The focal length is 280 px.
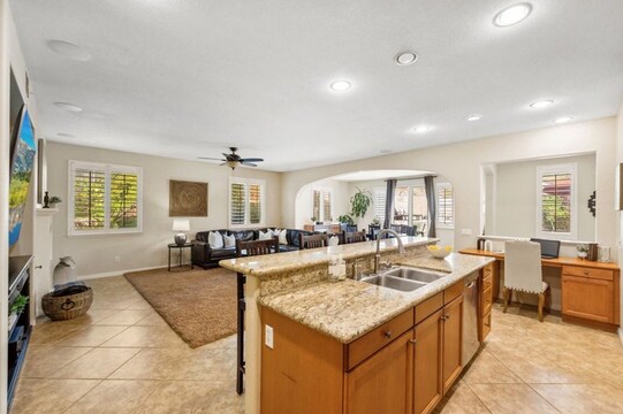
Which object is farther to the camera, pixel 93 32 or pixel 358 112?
pixel 358 112

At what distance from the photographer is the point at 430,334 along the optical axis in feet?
5.70

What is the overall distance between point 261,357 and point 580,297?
4012mm

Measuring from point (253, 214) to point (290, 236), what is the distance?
143cm

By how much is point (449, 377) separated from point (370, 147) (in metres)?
4.06

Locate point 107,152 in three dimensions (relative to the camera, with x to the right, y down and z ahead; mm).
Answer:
(-4158, -1101, 5841)

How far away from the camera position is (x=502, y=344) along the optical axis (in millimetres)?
2890

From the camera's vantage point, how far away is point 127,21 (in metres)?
1.93

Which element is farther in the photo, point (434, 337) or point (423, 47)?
point (423, 47)

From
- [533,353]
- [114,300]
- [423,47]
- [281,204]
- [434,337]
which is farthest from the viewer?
[281,204]

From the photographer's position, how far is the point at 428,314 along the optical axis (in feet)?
5.61

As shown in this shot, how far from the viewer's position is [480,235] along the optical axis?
4.50 meters

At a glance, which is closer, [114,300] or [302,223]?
[114,300]

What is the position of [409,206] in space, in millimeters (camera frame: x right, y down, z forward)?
(3239, 1, 9183)

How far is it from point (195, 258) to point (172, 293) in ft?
6.99

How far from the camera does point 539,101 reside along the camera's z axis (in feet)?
10.1

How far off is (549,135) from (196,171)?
22.9 ft

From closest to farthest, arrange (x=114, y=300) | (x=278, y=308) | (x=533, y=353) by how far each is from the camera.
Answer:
(x=278, y=308) < (x=533, y=353) < (x=114, y=300)

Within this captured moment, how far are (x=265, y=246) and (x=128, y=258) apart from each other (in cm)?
477

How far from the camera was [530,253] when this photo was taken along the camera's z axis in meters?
3.45

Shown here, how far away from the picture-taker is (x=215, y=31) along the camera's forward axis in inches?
79.1

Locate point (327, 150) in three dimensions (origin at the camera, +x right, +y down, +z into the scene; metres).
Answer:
(0.32, -1.11, 5.54)

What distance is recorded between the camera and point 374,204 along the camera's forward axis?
33.1ft
